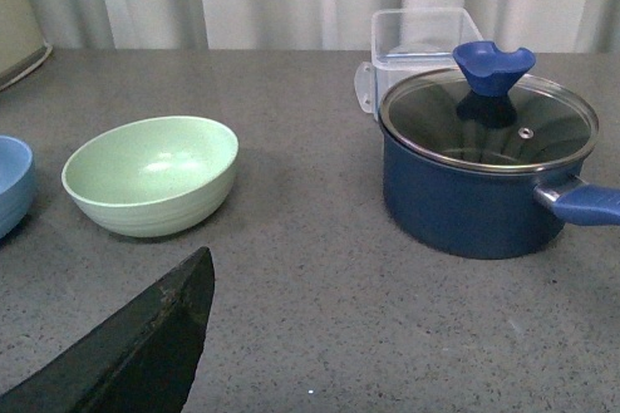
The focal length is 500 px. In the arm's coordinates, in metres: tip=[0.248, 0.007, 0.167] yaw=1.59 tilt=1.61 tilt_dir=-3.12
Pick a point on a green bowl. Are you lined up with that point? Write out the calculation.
Green bowl: at (151, 177)
Where the gripper would land, going straight down: below the picture
Gap right in the picture ~ -0.214 m
Gap up in the picture ~ 0.314 m
Picture right, in the arm's axes = (cos(yaw), sin(yaw)) = (cos(1.59), sin(1.59)) = (-0.019, 1.000)
Picture up, in the arm's axes = (-sin(yaw), cos(yaw)) = (-1.000, -0.019)
Move = gap right * picture right + gap up * picture up = -0.214 * (-0.019, 1.000) + 0.314 * (-1.000, -0.019) = (-0.310, -0.220) m
Goal = tip + move = (0.248, 0.007) + (-0.310, -0.220) = (-0.062, -0.213) m
Length of the move = sqrt((-0.310)**2 + (-0.220)**2) = 0.380 m
Lined up (within 0.02 m)? 0.380 >= 0.02, so no
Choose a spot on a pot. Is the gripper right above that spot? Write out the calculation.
Pot: at (461, 196)
Where the gripper would land, going straight down: below the picture
Gap right in the picture ~ 0.052 m
Gap up in the picture ~ 0.217 m
Picture right, in the arm's axes = (cos(yaw), sin(yaw)) = (cos(1.59), sin(1.59)) = (-0.019, 1.000)
Picture up, in the arm's axes = (-sin(yaw), cos(yaw)) = (-1.000, -0.019)
Move = gap right * picture right + gap up * picture up = 0.052 * (-0.019, 1.000) + 0.217 * (-1.000, -0.019) = (-0.218, 0.048) m
Goal = tip + move = (0.248, 0.007) + (-0.218, 0.048) = (0.030, 0.055) m
Length of the move = sqrt((-0.218)**2 + 0.048**2) = 0.223 m
Lined up (within 0.02 m)? 0.223 >= 0.02, so no
